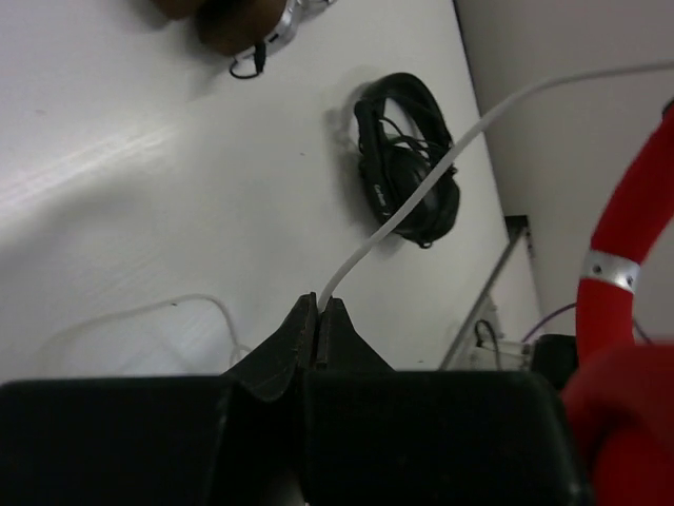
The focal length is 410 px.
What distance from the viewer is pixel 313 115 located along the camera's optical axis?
1.274 ft

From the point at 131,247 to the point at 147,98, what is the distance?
0.325 feet

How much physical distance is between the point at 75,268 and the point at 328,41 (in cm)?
30.8

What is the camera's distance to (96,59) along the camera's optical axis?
0.247m

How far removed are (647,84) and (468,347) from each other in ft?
1.607

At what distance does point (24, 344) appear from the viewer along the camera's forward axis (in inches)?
8.66

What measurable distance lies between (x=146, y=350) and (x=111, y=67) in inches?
7.09

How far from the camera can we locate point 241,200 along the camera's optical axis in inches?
12.88

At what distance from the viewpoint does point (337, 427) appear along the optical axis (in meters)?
0.032

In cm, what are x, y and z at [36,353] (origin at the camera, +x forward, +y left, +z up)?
(22.4, 16.7, -5.5)

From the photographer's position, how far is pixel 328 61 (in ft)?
1.327

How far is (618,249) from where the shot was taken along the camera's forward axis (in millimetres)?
185

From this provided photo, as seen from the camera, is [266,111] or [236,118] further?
[266,111]

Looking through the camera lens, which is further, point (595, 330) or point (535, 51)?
point (535, 51)

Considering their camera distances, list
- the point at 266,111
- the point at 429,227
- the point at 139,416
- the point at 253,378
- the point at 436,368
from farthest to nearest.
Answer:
the point at 436,368
the point at 429,227
the point at 266,111
the point at 253,378
the point at 139,416

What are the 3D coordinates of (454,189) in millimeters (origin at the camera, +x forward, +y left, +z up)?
(458, -126, 71)

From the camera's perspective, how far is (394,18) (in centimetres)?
49.3
